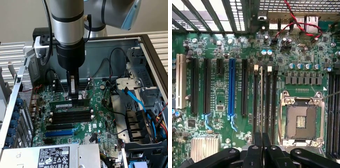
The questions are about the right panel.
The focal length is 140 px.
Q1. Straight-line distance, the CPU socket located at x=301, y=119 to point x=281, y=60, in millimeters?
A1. Estimated: 104 mm.

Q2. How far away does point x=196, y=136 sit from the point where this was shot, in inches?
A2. Estimated at 9.0 in.

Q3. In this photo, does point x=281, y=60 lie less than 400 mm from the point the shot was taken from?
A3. yes

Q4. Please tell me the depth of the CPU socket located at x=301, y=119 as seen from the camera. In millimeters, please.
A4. Maybe 233 mm.

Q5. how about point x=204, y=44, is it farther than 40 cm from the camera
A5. no

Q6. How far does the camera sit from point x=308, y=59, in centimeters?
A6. It's about 23.3 cm away.

